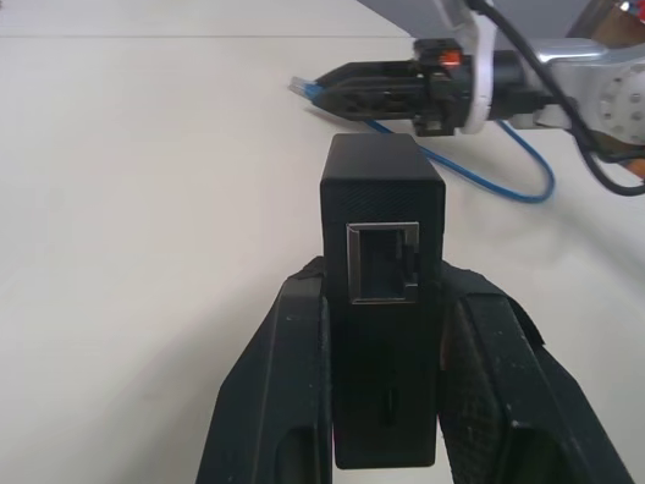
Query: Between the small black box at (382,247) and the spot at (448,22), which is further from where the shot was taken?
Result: The spot at (448,22), by depth.
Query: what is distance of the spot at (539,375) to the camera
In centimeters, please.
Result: The camera is 6.3 centimetres from the spot at (539,375).
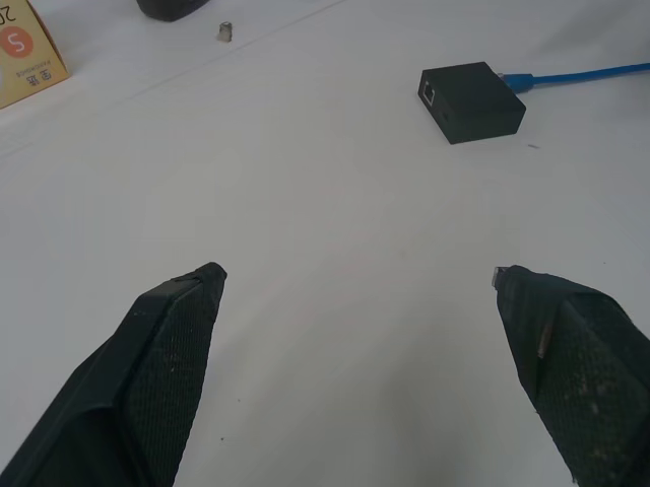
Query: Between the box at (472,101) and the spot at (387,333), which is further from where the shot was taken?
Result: The box at (472,101), by depth.
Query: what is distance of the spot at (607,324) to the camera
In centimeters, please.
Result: The camera is 6.6 centimetres from the spot at (607,324).
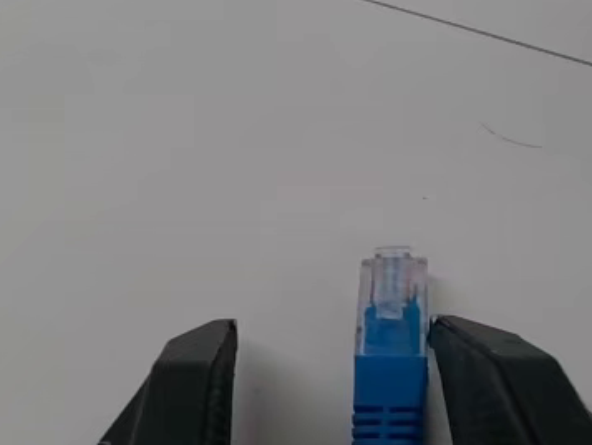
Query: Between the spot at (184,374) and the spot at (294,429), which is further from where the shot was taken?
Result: The spot at (294,429), by depth.
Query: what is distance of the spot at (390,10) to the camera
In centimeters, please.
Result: The camera is 19.0 centimetres from the spot at (390,10).
